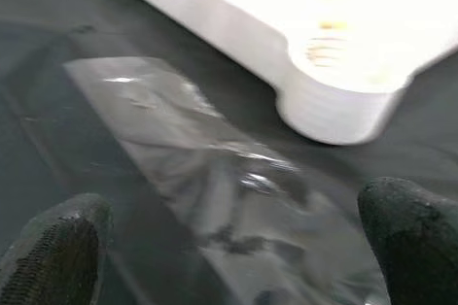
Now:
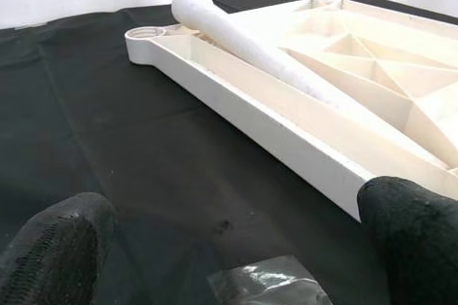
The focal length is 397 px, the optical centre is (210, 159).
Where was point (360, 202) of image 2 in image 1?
on the gripper
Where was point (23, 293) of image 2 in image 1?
on the gripper
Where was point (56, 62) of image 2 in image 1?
out of view
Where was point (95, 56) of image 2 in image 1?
out of view
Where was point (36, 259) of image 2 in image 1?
on the gripper
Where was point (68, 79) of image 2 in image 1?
out of view
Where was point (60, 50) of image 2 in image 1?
out of view
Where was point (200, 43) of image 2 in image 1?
out of view
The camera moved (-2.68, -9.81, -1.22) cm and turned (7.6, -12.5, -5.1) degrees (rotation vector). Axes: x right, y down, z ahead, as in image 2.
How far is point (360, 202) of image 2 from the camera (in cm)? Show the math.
Match in image 1: it moves with the camera, so can't triangulate
Depth by eye ≈ 9.8 cm
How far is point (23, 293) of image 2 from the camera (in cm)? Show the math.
Match in image 1: it moves with the camera, so can't triangulate
Depth by eye ≈ 6.2 cm
